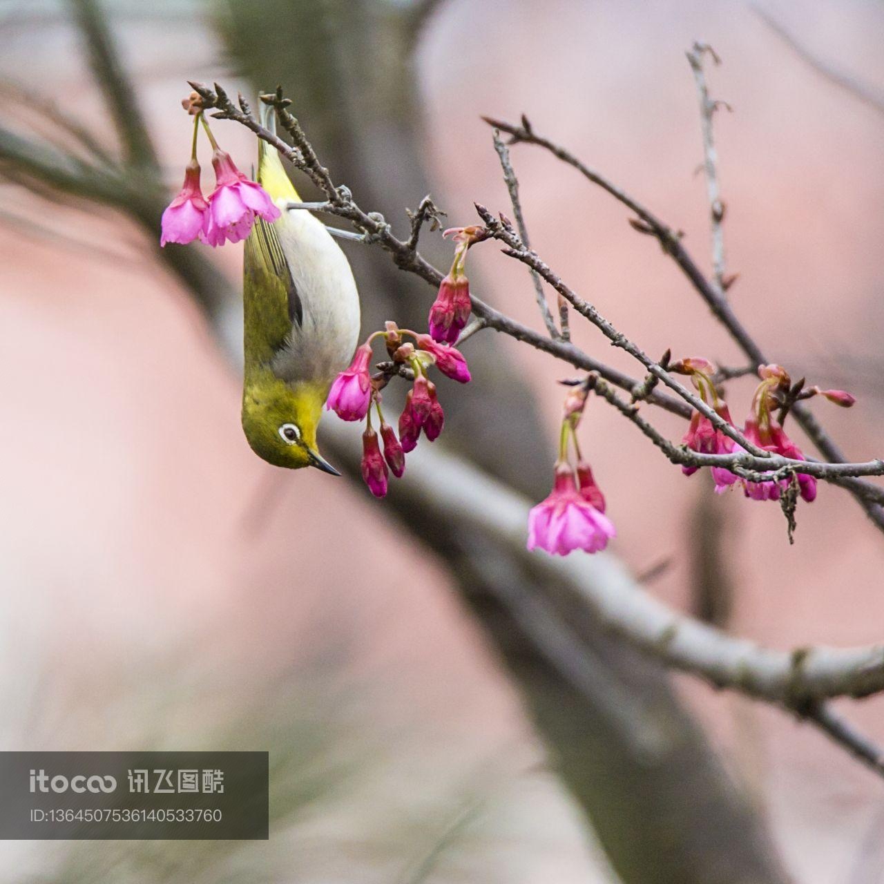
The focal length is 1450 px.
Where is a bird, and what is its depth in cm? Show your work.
Pixel: (293, 322)
Edges: (266, 108), (293, 469)
Apparent size = sqrt((293 - 266)**2 + (469 - 108)**2) = 362 px
True size ~ 11.3 cm
Depth = focal length * true size / apparent size = 1450 * 11.3 / 362 = 45.3 cm
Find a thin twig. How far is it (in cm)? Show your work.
Pixel: (710, 158)
Edges: (699, 43), (722, 294)
Apparent size = sqrt((722 - 699)**2 + (294 - 43)**2) = 252 px
True size ~ 7.9 cm
Depth = focal length * true size / apparent size = 1450 * 7.9 / 252 = 45.5 cm
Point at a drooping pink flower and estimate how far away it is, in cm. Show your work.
Pixel: (704, 425)
Edges: (695, 356), (719, 492)
Apparent size = sqrt((719 - 695)**2 + (492 - 356)**2) = 138 px
True size ~ 3.5 cm
Depth = focal length * true size / apparent size = 1450 * 3.5 / 138 = 36.8 cm
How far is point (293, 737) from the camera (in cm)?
57.0
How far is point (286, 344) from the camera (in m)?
0.462
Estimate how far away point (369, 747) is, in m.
0.575
